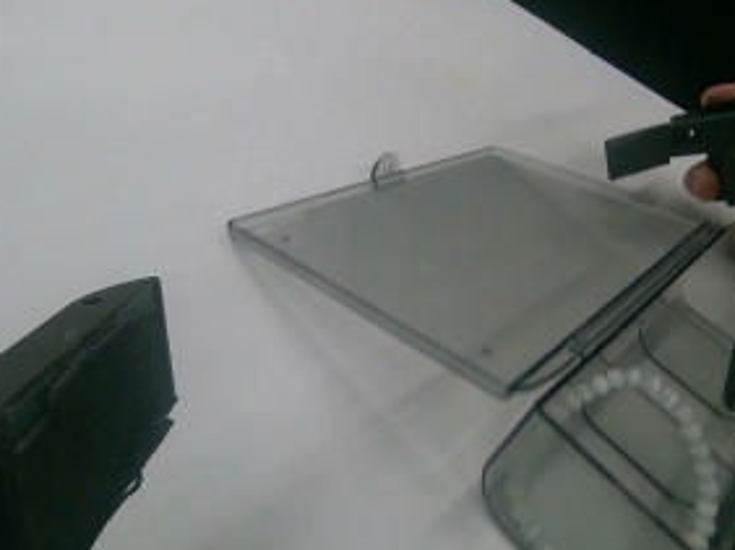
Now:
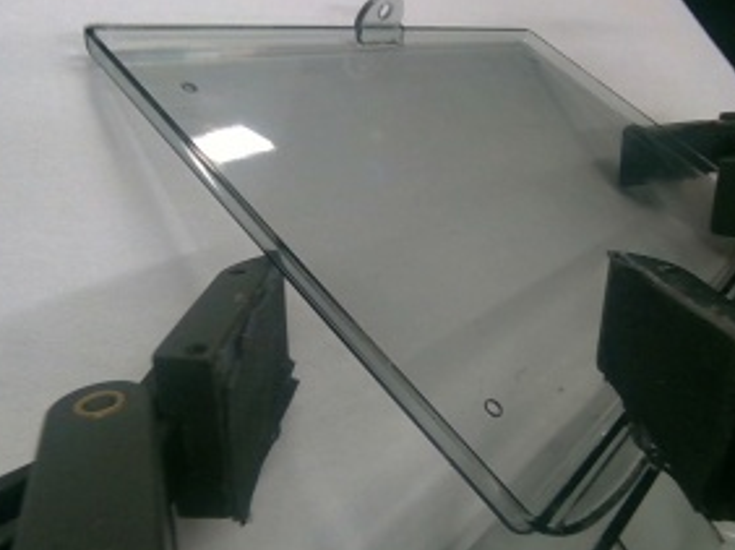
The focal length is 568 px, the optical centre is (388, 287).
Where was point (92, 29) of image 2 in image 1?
[231, 222]
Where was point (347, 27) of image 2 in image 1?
[367, 182]
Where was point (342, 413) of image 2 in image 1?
[415, 394]
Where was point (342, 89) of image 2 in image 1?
[374, 217]
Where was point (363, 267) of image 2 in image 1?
[410, 315]
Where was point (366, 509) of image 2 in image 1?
[441, 443]
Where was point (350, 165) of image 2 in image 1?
[389, 259]
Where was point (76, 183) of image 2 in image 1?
[244, 298]
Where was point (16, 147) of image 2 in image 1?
[212, 287]
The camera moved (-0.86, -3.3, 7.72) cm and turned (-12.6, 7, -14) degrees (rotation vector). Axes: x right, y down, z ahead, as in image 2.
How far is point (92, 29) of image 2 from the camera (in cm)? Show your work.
Match in image 1: (231, 222)
Lens distortion: small
With the camera's turn undone = (231, 222) rotated by (12.6, -7, 14) degrees = (181, 35)
Parallax in x = 181 - 92 = 89 px
Pixels from centre = 181 - 388 = -207 px
Depth = (focal length * move right - pixels from centre * move ahead) / parallax = (568 * (-0.86) - (-207) * 7.72) / 89 = (-488.48 - (-1598.04)) / 89 = 1109.56 / 89 = 12.5 cm
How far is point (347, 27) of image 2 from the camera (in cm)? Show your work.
Match in image 1: (367, 182)
Lens distortion: small
With the camera's turn undone = (367, 182) rotated by (12.6, -7, 14) degrees = (338, 33)
Parallax in x = 338 - 347 = -9 px, too small to triangulate
Depth by eye ~ 17.5 cm
